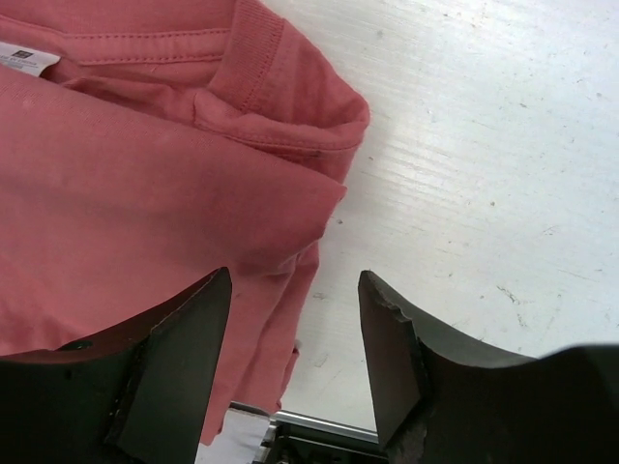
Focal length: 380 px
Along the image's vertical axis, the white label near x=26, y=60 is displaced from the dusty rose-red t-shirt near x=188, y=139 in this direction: up.
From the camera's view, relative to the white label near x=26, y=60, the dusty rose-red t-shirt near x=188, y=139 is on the right.
